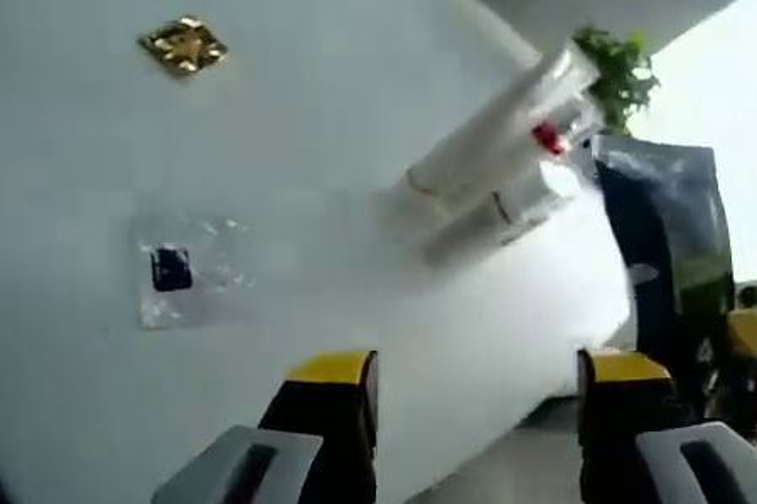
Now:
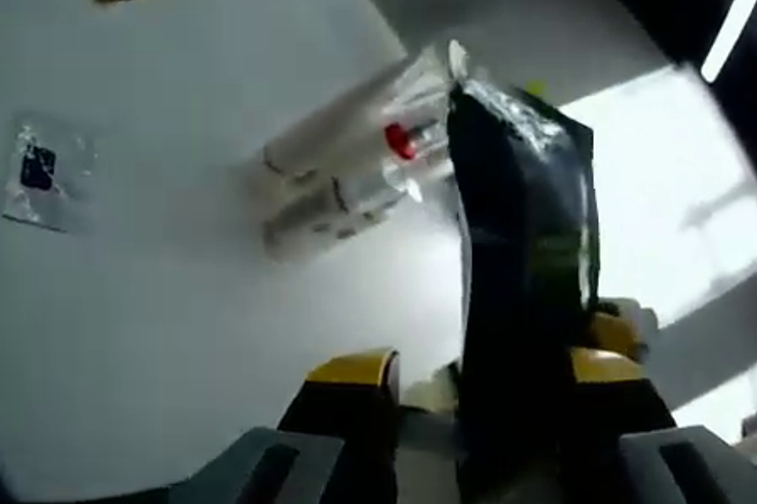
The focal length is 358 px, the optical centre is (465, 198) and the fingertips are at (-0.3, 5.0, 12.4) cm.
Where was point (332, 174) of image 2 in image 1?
[492, 189]
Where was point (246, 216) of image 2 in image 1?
[405, 244]
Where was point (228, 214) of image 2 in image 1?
[387, 249]
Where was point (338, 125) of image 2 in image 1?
[484, 139]
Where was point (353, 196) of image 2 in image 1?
[515, 207]
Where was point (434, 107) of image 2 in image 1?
[577, 101]
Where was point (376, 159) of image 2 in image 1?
[531, 162]
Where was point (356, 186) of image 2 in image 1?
[518, 196]
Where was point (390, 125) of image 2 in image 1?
[537, 127]
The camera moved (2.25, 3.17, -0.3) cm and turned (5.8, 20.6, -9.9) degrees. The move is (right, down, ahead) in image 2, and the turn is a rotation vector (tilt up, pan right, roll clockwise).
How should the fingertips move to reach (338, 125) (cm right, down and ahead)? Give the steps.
In image 1: (484, 139)
Lens distortion: too large to triangulate
Depth ≈ 24.3 cm
Right of the camera ≈ -9.2 cm
Down from the camera ≈ -5.3 cm
Offset = (right, down, depth) - fingertips = (-9.2, -5.3, 24.3) - (-0.3, 5.0, 12.4) = (-8.9, -10.3, 11.9) cm
Is that point where the fingertips would close? no
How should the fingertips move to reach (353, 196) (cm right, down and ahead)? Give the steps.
In image 1: (515, 207)
Lens distortion: small
Corrected for the turn = (515, 207) rotated by (-5.8, -20.6, 9.9) degrees = (379, 241)
Parallax in y = 241 - 196 = 45 px
Pixels from centre = 241 - 198 = 43 px
Depth = (focal length * move down - pixels from centre * move ahead) / parallax = (358 * 3.17 - 43 * (-0.3)) / 45 = (1134.86 - (-12.9)) / 45 = 1147.76 / 45 = 25.5 cm
Right of the camera ≈ -8.3 cm
Down from the camera ≈ -0.2 cm
Offset = (right, down, depth) - fingertips = (-8.3, -0.2, 25.5) - (-0.3, 5.0, 12.4) = (-8.0, -5.2, 13.1) cm
Is that point where the fingertips would close? no
